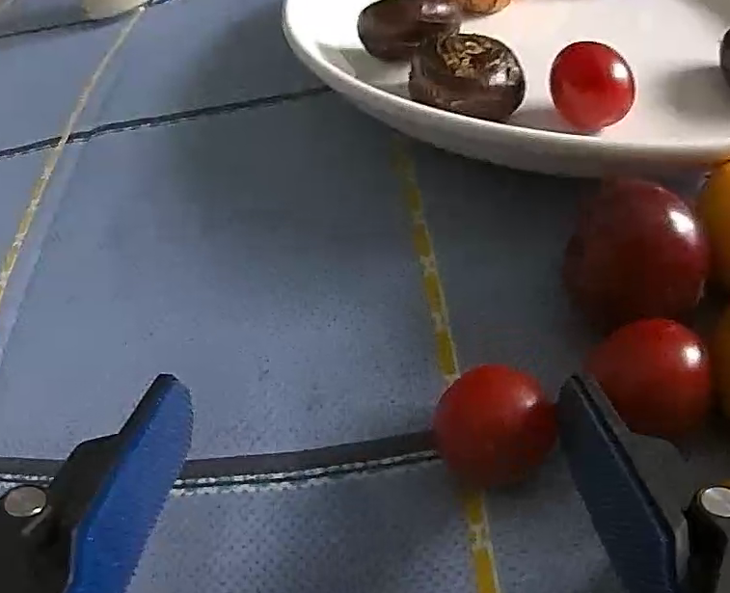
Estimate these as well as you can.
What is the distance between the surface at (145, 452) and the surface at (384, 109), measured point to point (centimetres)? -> ~12.0 cm
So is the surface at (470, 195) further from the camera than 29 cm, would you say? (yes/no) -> no
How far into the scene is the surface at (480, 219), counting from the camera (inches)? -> ~7.3 in
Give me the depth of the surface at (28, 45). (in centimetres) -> ~33.6 cm
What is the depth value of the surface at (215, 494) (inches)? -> ~5.5 in
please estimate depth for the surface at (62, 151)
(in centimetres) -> ~24.4 cm
